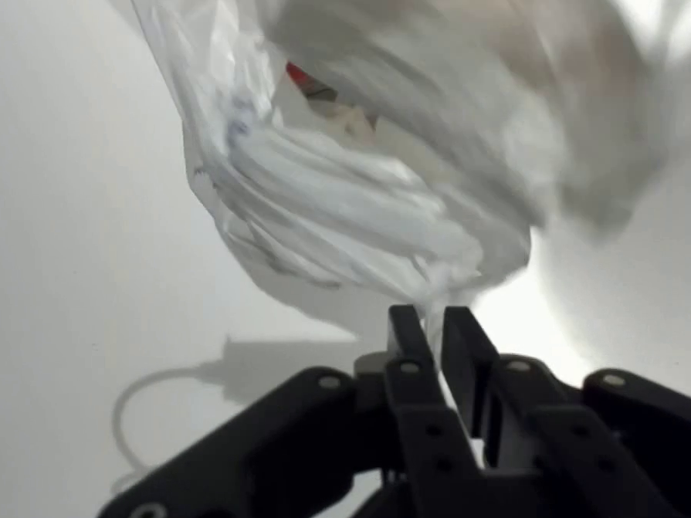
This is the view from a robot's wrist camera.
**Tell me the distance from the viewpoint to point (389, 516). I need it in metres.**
0.086 metres

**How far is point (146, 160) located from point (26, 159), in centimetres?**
10.9 centimetres

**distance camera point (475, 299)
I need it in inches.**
18.4 inches

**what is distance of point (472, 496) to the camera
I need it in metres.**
0.081 metres

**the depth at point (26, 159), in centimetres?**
48.4 centimetres

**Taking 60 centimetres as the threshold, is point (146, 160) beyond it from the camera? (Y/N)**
N

